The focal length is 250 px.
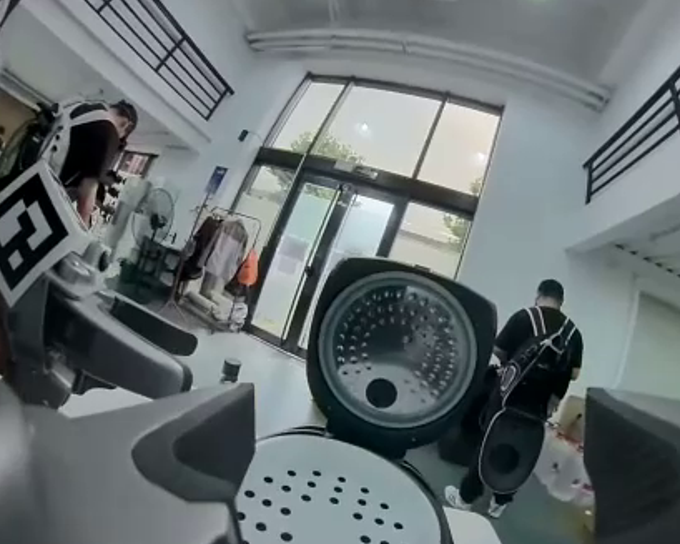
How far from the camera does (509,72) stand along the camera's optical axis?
2400 mm

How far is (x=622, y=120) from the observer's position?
4.693 feet

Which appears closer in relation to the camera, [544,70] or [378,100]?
[544,70]

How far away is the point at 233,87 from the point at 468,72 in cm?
416.5

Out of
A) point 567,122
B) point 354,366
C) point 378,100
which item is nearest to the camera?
point 354,366

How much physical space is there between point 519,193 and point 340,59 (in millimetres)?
3666

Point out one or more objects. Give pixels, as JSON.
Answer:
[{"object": "tray", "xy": [336, 533]}]

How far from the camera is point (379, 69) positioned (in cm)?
342.0

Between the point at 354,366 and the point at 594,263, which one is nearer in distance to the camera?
the point at 354,366

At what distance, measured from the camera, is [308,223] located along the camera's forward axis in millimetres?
3575

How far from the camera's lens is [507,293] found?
2.32 m

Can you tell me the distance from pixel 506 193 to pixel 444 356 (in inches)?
119.36

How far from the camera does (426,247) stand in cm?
298.7

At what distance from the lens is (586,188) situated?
2068 mm

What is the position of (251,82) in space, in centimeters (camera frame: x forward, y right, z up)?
(412.5, -181.8, 344.1)

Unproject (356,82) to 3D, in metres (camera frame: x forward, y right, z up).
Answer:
(3.801, 0.116, 3.269)

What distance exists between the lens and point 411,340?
0.35 metres

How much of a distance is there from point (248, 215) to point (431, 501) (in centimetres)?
416.0
